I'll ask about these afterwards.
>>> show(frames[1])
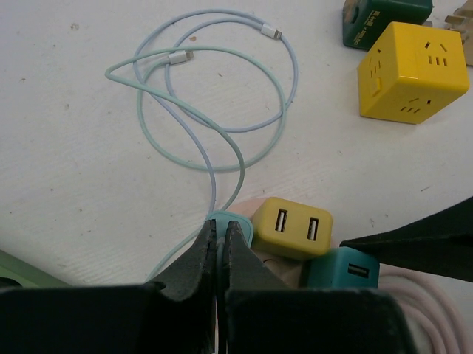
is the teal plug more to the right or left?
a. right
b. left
a
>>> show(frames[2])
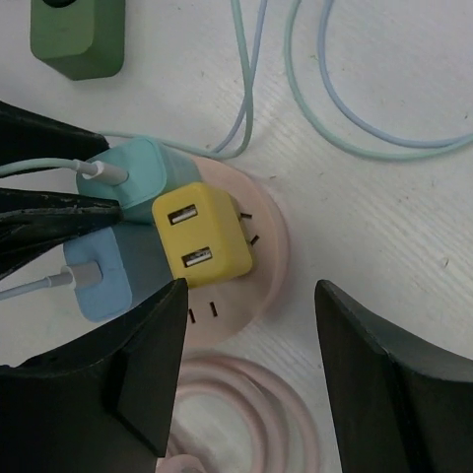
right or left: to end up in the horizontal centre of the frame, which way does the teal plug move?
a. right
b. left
a
